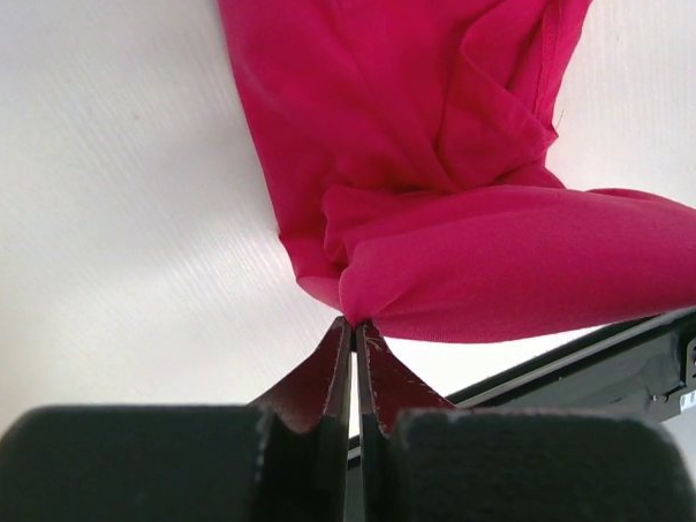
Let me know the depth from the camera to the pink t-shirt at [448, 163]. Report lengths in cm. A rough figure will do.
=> 27 cm
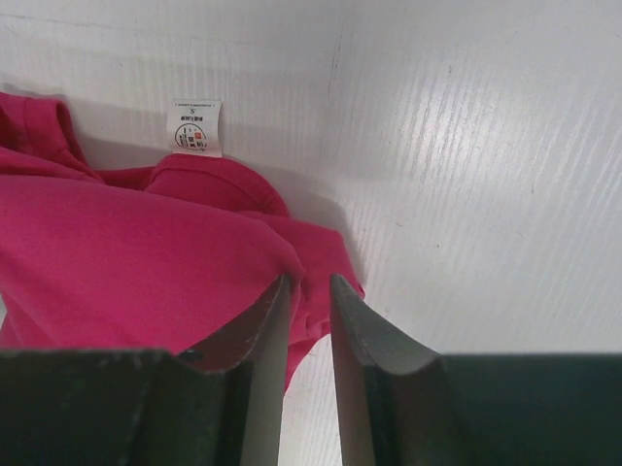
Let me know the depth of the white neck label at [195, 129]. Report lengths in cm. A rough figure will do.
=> 18 cm
